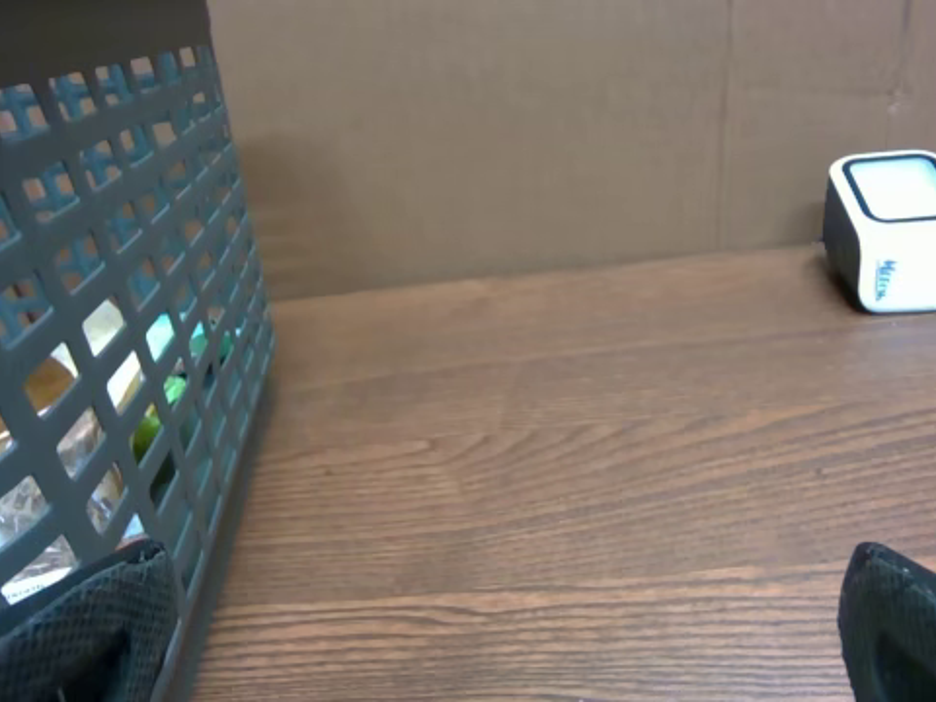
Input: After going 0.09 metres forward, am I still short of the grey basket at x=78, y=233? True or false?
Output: true
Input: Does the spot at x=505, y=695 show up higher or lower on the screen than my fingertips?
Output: lower
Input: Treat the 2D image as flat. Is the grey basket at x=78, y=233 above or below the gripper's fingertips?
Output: above
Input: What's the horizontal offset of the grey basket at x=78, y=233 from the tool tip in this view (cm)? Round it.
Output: left by 13 centimetres
